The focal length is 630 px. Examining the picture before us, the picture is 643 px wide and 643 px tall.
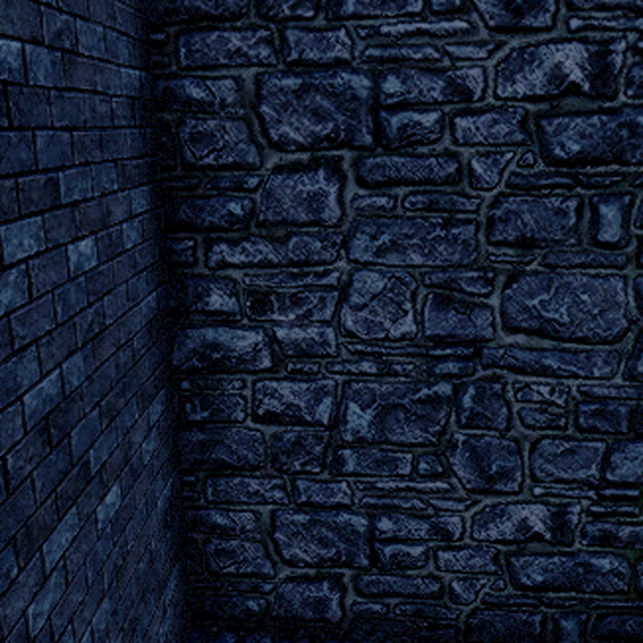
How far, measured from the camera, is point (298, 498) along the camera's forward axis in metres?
5.26

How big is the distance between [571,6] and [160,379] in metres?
3.80

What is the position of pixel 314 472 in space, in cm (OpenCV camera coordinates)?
(-6, 119, 519)

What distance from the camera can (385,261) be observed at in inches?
182

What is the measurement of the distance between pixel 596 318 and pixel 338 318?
188cm

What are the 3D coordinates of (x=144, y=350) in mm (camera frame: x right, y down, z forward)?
(-1210, 178, 4304)

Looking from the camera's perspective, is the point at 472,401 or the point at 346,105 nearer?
the point at 346,105

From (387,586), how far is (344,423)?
5.01 ft

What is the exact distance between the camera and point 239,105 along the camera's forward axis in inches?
171

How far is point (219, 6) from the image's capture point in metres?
4.16

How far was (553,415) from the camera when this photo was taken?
490 centimetres

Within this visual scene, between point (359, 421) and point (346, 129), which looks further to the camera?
point (359, 421)

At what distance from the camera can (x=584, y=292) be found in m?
4.60

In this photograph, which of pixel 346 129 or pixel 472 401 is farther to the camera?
pixel 472 401

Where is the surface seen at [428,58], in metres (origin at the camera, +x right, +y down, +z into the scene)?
(0.72, -1.80, 4.18)

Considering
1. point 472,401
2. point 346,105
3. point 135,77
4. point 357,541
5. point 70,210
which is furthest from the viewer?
point 357,541

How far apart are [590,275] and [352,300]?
5.65 ft

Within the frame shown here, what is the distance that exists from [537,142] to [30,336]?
342 centimetres

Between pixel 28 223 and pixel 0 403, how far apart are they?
786mm

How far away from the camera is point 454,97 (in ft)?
13.9

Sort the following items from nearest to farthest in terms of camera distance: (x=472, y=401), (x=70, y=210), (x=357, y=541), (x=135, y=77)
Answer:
(x=70, y=210)
(x=135, y=77)
(x=472, y=401)
(x=357, y=541)

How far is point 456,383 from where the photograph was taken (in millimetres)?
4877

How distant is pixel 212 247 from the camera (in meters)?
4.67
